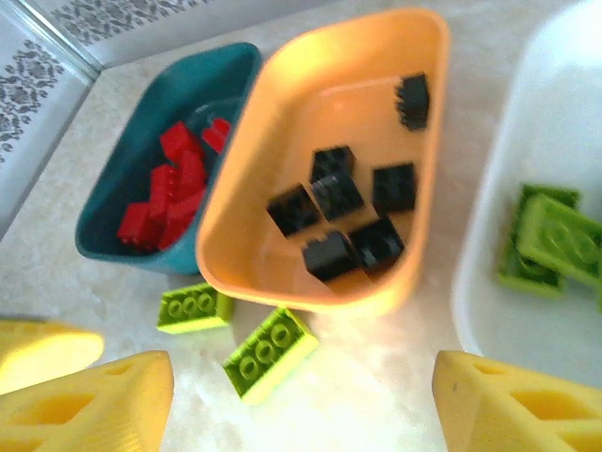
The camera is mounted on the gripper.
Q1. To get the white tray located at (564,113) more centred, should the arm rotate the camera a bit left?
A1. No.

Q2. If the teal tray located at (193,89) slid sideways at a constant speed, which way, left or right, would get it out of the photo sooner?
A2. Left.

